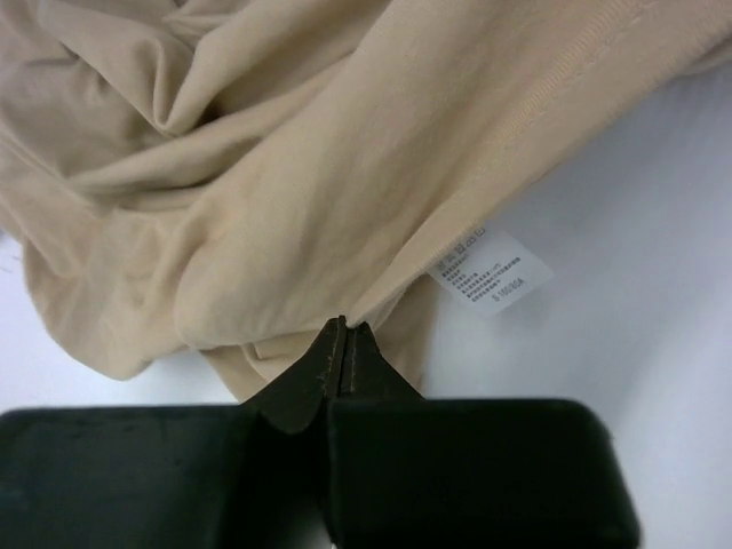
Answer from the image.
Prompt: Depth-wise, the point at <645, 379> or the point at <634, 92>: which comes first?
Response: the point at <634, 92>

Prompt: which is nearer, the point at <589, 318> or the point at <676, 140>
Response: the point at <676, 140>

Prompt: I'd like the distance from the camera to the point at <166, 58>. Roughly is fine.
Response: about 0.17 m

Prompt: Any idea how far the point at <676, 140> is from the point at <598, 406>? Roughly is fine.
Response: about 0.11 m

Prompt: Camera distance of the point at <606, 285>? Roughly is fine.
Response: about 0.17 m

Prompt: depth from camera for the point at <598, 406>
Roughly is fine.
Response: about 0.18 m

